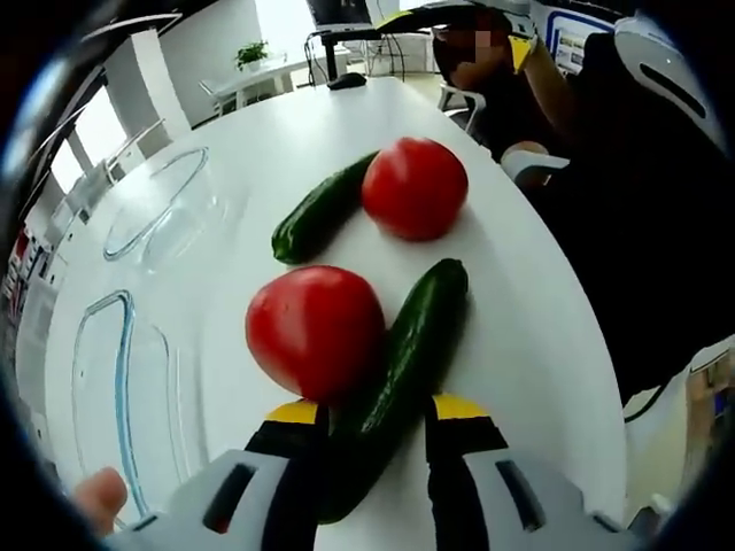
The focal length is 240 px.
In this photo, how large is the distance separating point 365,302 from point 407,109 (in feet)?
1.23

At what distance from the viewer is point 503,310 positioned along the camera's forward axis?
15.0 centimetres

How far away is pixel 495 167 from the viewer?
9.28 inches

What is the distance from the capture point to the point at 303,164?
0.26 meters

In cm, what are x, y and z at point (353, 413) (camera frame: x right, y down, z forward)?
(-1.1, 6.3, 10.0)

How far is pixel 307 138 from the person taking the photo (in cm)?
29.7

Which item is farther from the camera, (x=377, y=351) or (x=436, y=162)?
(x=436, y=162)

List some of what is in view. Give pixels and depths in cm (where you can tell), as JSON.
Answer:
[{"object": "round glass bowl", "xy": [161, 207]}, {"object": "rectangular glass dish", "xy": [121, 390]}, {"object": "red tomato", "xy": [315, 331], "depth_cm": 9.4}, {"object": "white table", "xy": [517, 333], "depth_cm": 14.0}, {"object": "dark green cucumber", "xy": [404, 344], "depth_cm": 11.4}]

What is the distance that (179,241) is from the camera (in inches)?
8.28

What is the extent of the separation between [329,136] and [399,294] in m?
0.26

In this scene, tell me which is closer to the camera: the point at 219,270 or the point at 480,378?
the point at 480,378

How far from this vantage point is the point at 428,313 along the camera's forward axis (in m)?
0.12

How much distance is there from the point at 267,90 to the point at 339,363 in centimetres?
255.5

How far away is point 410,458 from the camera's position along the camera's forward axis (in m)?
0.11

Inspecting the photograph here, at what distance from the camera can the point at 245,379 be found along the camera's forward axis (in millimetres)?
135

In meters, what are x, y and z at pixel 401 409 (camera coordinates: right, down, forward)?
(0.012, 0.061, 0.102)

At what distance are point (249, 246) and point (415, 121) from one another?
0.29 meters

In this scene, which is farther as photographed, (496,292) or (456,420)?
(496,292)
